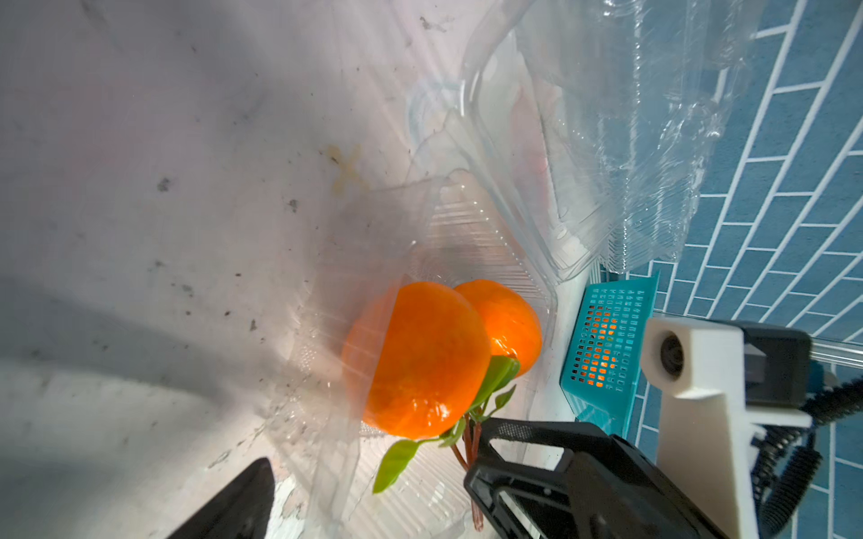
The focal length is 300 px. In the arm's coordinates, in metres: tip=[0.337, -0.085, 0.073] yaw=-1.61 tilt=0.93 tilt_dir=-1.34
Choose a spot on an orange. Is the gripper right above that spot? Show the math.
Orange: at (510, 319)
Spot straight below the gripper: (317, 392)
Error right in the picture ≈ 0.089 m
Error up in the picture ≈ 0.016 m
Picture right, in the arm's axes = (cos(yaw), sin(yaw)) = (cos(-1.61), sin(-1.61)) = (-0.039, -0.999)
Picture up, in the arm's axes = (-sin(yaw), cos(yaw)) = (0.999, -0.039)
Move = error right × picture right + error up × picture up = 0.089 × (-0.039, -0.999) + 0.016 × (0.999, -0.039) = (0.013, -0.090) m
New position = tip + move = (0.337, -0.085) + (0.013, -0.090) = (0.350, -0.175) m
Distance to move = √(0.013² + (-0.090)²) = 0.091 m
Lined up (within 0.02 m)? 0.091 ≥ 0.02, so no
